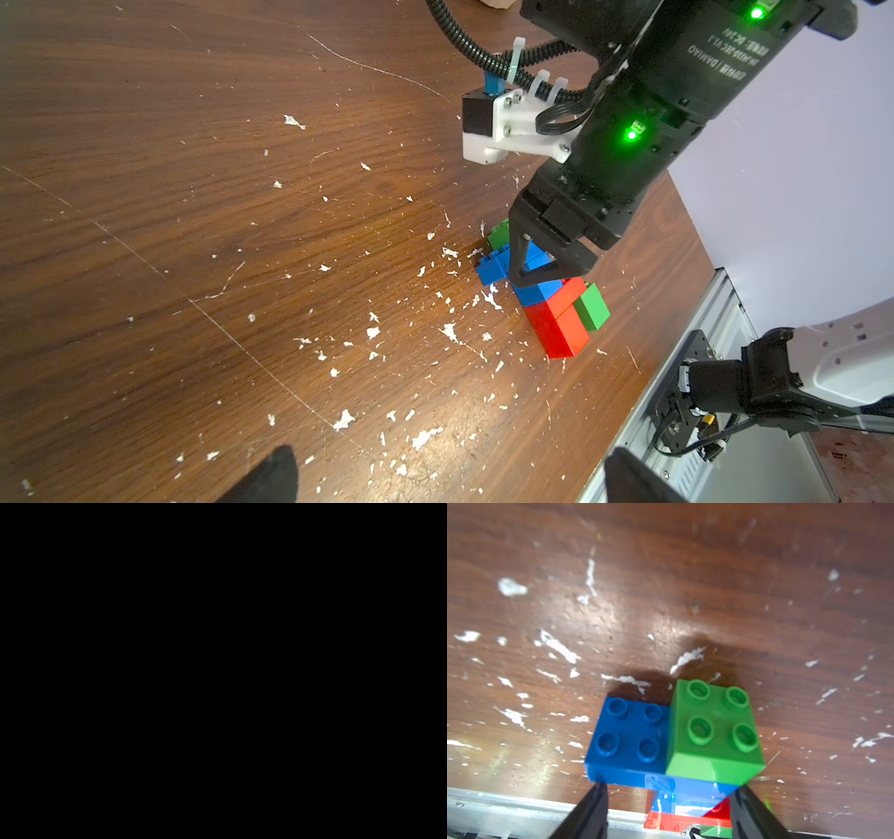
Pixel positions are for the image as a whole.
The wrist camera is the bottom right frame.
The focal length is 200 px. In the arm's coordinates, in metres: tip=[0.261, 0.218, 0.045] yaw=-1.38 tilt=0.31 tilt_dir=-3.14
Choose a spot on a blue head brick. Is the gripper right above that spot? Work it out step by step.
Blue head brick: at (630, 734)
Where the gripper would land: (664, 793)
Offset right in the picture ~ -0.015 m
Offset up in the picture ~ 0.026 m
Picture right, in the arm's axes = (cos(yaw), sin(yaw)) = (cos(-1.38), sin(-1.38)) = (0.190, -0.982)
Picture up, in the arm's axes = (-sin(yaw), cos(yaw)) = (0.982, 0.190)
Move = offset right * picture right + offset up * picture up = -0.015 * (0.190, -0.982) + 0.026 * (0.982, 0.190) = (0.023, 0.020) m
Goal = tip + move = (0.261, 0.218) + (0.023, 0.020) = (0.284, 0.238) m
Length of the move = sqrt(0.023**2 + 0.020**2) = 0.030 m
Lined up (within 0.02 m)? 0.030 >= 0.02, so no
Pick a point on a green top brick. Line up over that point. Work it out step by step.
Green top brick: at (716, 722)
Where the gripper would land: (664, 793)
Offset right in the picture ~ 0.020 m
Offset up in the picture ~ 0.039 m
Picture right, in the arm's axes = (cos(yaw), sin(yaw)) = (cos(-1.38), sin(-1.38)) = (0.190, -0.982)
Picture up, in the arm's axes = (-sin(yaw), cos(yaw)) = (0.982, 0.190)
Move = offset right * picture right + offset up * picture up = 0.020 * (0.190, -0.982) + 0.039 * (0.982, 0.190) = (0.042, -0.012) m
Goal = tip + move = (0.261, 0.218) + (0.042, -0.012) = (0.303, 0.206) m
Length of the move = sqrt(0.042**2 + (-0.012)**2) = 0.044 m
Lined up before moving (within 0.02 m)? 0.044 >= 0.02, so no
